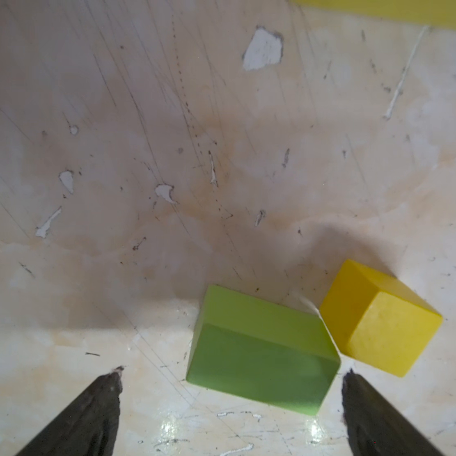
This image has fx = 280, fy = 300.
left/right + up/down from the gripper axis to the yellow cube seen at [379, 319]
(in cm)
Right by 5.0 cm, up by 2.5 cm
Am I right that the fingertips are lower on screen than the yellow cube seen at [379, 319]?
Yes
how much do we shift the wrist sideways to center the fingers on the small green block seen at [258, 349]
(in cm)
Right by 1.1 cm
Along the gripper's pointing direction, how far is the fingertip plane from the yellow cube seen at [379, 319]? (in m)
0.006 m
